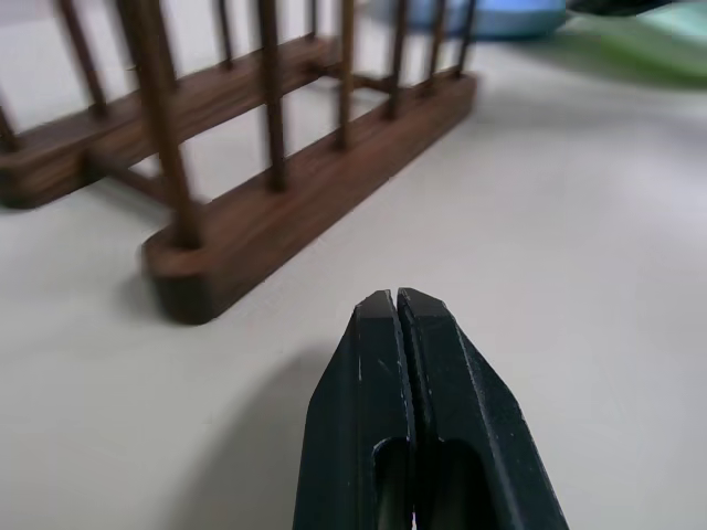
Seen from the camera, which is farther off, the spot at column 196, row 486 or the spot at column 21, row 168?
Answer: spot at column 21, row 168
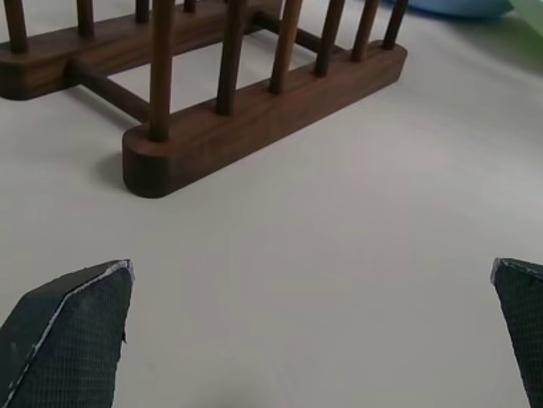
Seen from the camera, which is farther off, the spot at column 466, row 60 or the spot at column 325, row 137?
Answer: spot at column 466, row 60
